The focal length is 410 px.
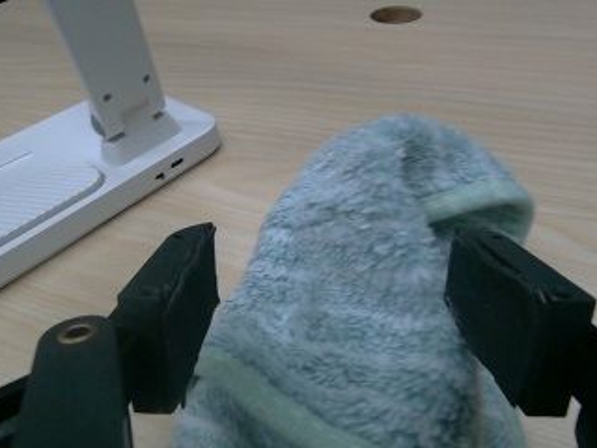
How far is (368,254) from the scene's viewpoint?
10.7 centimetres

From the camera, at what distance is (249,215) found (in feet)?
0.694

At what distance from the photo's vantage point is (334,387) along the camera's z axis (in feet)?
0.299

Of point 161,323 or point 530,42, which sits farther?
point 530,42

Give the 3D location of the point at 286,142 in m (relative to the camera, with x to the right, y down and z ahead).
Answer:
(-0.008, -0.051, 0.255)

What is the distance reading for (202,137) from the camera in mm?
239

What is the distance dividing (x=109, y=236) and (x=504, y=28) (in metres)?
0.354

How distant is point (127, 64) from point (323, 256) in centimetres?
14.9

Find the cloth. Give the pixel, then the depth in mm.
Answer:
(368, 280), 104 mm

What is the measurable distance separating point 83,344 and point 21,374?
0.133 meters

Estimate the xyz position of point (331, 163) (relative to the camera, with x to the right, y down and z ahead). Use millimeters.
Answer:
(10, -19, 128)

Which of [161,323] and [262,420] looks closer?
[161,323]

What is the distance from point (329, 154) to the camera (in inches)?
5.21

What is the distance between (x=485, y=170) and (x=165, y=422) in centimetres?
13.1

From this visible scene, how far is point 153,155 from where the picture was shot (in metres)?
0.227

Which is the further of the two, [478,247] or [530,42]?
[530,42]

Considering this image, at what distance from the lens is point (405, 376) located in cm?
8.9

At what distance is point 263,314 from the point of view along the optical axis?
105mm
